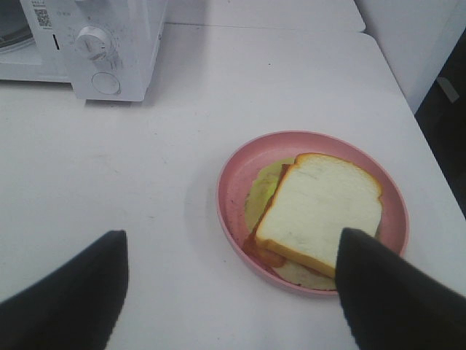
Input: Would a move to the left bring the gripper in line with the round button near (105, 83)?
Output: Yes
Input: Tell me how far the end effector's fingertips are from the pink plate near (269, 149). I need it in inches. A rough figure will do. Say it as you would aloud.
Output: Fourteen inches
Input: Moving forward 30 inches along where it's aimed, does the hand stay short of the round button near (105, 83)?
Output: No
